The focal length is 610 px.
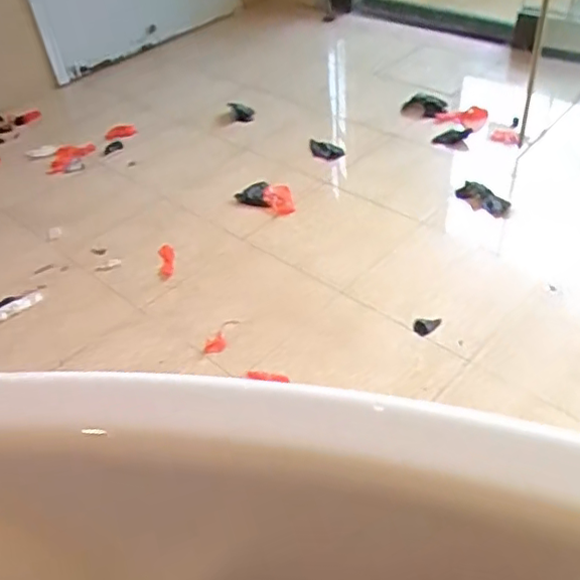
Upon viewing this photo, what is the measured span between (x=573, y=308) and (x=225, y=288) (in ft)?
2.322

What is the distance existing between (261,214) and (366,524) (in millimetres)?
1128

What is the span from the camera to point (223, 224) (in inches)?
56.29

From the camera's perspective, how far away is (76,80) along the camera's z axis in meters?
2.007

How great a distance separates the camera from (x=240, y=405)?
1.179 feet

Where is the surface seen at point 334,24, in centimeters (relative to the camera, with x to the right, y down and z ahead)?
(16.0, -94.7, 217.5)

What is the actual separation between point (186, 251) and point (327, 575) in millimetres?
1011

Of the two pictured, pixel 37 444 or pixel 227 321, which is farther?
pixel 227 321

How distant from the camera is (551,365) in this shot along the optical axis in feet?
3.366

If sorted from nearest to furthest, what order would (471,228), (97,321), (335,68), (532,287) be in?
1. (532,287)
2. (97,321)
3. (471,228)
4. (335,68)

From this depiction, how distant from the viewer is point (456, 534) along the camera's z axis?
1.164 ft

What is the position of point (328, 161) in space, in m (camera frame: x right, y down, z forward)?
(0.100, -0.330, 1.569)

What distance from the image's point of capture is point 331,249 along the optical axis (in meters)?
1.342

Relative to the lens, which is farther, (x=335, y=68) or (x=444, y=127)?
(x=335, y=68)

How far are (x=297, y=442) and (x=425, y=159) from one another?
4.414 ft

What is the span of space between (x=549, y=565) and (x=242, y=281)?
0.989 metres

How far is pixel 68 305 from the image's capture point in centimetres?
135.3

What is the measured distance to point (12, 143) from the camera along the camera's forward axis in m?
1.852

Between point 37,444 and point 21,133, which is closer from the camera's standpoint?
point 37,444

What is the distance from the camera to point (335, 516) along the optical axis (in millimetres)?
373

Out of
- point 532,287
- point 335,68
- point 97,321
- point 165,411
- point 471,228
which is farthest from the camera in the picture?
point 335,68

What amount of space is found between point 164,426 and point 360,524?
0.134 metres

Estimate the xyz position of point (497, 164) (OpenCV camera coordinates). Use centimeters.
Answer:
(56.8, -34.3, 166.5)
